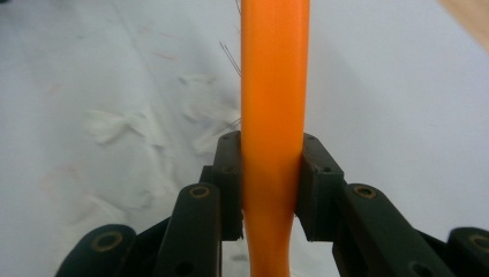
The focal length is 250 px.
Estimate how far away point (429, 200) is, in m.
0.205
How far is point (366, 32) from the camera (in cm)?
24.9
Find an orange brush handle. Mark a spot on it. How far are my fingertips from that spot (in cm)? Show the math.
Where the fingertips would meet: at (263, 152), depth ≈ 11.2 cm
Orange brush handle: at (273, 19), depth ≈ 7.6 cm
Ahead = object depth − fingertip depth = 7.6 − 11.2 = -3.6 cm
Right of the fingertips ≈ 0.0 cm
Down from the fingertips ≈ -4.3 cm
Distance = √(ahead² + right² + down²) = √((-3.6)² + 0.0² + (-4.3)²) = 5.6 cm
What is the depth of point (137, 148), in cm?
20.7
